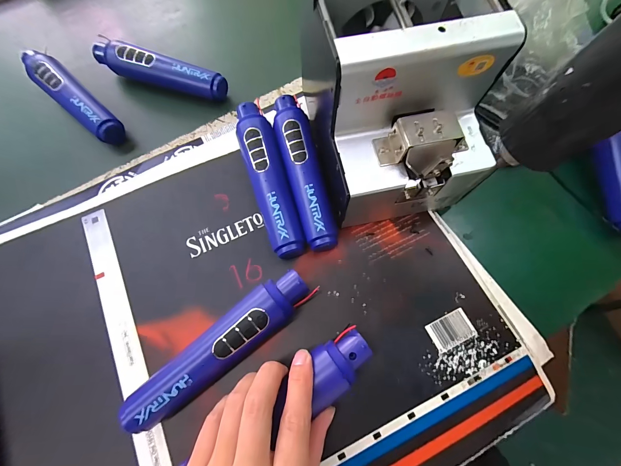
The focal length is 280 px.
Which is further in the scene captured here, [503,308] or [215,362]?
[503,308]

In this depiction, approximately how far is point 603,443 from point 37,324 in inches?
48.88

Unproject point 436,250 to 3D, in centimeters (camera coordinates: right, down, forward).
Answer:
(12.6, 1.8, 28.1)

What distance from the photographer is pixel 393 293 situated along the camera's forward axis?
271mm

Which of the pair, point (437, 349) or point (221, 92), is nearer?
point (437, 349)

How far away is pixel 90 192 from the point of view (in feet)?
1.034

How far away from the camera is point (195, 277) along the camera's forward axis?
28.3cm

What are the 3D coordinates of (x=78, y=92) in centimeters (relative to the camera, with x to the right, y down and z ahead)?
(-27.8, -16.8, 33.9)

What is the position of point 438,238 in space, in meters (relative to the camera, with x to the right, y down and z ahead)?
(0.129, 0.006, 0.285)

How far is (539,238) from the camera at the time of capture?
30.6 centimetres

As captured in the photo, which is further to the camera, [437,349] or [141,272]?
[141,272]

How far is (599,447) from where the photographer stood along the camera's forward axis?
0.754m

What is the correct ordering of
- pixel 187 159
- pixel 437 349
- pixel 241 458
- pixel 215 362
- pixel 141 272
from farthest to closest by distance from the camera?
1. pixel 187 159
2. pixel 141 272
3. pixel 437 349
4. pixel 215 362
5. pixel 241 458

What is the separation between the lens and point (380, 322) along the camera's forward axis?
0.859 feet

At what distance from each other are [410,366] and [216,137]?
31.9 centimetres

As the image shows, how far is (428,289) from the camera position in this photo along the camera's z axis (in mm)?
270

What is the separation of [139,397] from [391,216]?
0.904 ft

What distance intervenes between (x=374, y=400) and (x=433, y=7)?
1.097 ft

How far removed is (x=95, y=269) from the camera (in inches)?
11.21

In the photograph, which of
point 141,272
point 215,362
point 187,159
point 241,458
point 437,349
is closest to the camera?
point 241,458

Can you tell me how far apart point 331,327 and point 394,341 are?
58mm

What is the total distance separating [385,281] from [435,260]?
54 mm

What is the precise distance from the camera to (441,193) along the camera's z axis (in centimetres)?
29.2
